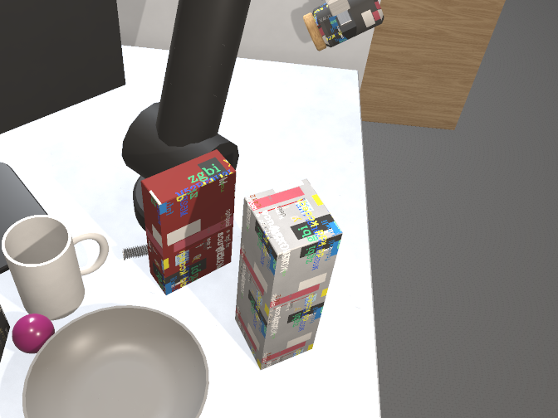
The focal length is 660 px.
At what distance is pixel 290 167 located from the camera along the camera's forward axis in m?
0.955

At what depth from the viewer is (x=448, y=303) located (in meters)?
1.762

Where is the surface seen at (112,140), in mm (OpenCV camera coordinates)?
(-237, -98, 958)

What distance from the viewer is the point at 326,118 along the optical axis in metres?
1.032

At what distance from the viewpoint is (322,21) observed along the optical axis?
0.957 metres

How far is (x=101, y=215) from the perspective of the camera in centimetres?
87.0

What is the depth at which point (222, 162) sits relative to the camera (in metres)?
0.717

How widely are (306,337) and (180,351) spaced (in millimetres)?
140

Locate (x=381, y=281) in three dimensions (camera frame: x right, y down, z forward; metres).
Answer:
(0.280, 0.198, 1.791)

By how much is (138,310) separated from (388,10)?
1401mm

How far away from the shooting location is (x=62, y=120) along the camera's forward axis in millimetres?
975

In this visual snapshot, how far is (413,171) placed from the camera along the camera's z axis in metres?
2.076

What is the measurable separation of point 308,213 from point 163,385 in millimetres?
265

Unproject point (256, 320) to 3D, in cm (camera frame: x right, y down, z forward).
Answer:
(-2.3, 11.8, 70.0)

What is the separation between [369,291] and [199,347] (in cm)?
23.1

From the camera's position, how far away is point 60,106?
800 mm
